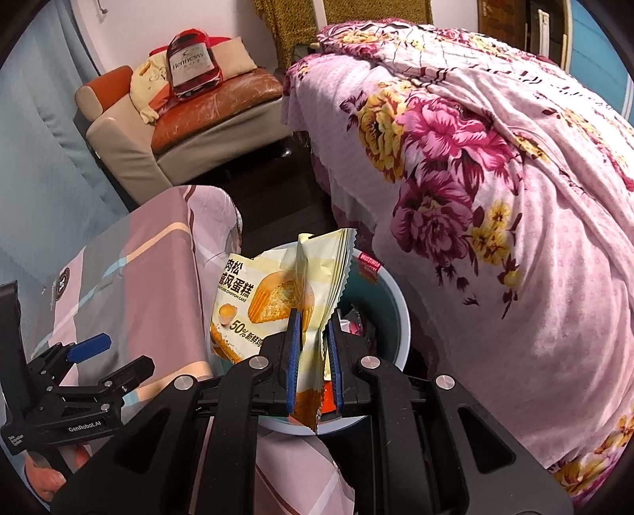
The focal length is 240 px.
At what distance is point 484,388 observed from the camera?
17.8cm

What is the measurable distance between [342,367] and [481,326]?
20.4 centimetres

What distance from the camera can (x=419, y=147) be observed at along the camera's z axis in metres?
0.23

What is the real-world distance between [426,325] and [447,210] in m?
0.21

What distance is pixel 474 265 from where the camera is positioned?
0.19 meters

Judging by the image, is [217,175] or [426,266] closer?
[426,266]

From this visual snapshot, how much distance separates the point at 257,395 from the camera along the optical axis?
64mm

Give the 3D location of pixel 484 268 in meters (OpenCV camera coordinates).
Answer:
(0.153, 0.012, 0.180)

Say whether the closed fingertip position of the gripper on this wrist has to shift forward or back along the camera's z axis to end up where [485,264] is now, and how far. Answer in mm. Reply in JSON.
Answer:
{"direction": "forward", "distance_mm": 48}

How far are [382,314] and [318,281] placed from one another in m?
0.22

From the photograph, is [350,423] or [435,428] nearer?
[435,428]

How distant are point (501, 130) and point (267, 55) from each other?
158.0cm

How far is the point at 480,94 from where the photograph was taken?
0.22 m

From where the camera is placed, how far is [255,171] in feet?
3.96

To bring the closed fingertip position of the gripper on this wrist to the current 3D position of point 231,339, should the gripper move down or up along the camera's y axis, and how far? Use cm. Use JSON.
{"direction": "down", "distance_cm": 1.9}

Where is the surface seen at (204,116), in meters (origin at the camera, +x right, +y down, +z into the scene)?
(-0.467, -0.600, 0.851)

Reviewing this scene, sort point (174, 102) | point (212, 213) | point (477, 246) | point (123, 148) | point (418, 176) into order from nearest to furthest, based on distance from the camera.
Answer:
point (477, 246), point (418, 176), point (212, 213), point (123, 148), point (174, 102)

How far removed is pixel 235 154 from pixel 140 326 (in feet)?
3.25

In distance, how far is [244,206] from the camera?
1.08 m

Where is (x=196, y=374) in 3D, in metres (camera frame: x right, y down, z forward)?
(-0.112, 0.114, 0.194)

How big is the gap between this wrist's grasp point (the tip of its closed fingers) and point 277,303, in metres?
0.04

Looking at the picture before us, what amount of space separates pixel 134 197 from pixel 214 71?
76.2cm

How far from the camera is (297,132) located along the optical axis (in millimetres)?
564

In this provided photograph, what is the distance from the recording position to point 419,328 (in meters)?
0.38

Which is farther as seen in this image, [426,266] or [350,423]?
[426,266]

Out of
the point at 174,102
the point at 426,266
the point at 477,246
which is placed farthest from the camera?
the point at 174,102

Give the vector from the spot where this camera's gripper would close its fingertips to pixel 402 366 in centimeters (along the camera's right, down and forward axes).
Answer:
(8.7, 7.3, 8.3)
